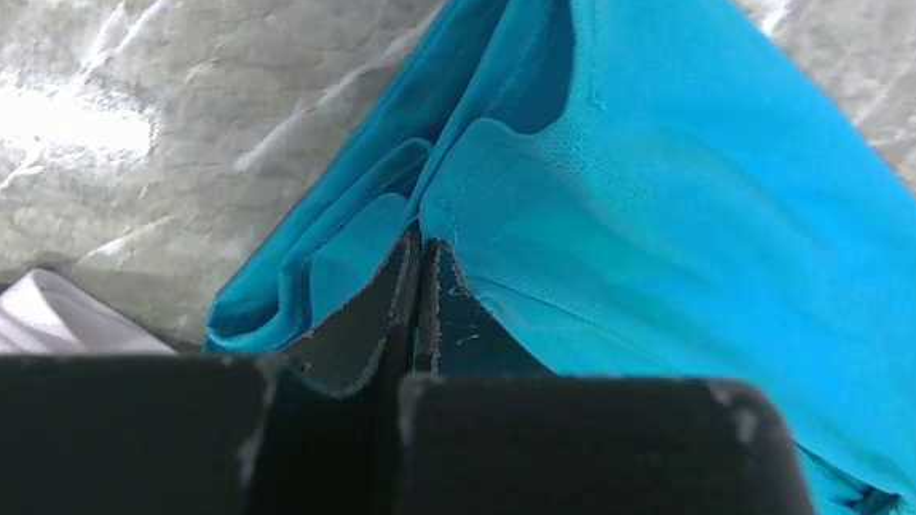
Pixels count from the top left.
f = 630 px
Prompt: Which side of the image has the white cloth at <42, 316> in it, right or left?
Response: left

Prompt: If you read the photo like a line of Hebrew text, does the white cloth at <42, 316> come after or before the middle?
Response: after

